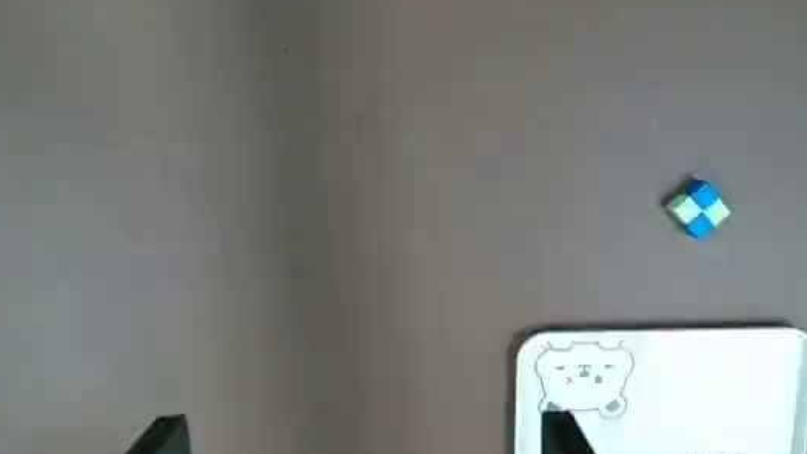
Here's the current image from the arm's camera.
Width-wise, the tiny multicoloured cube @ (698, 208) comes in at 47mm.
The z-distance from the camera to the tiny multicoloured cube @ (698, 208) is 563mm.
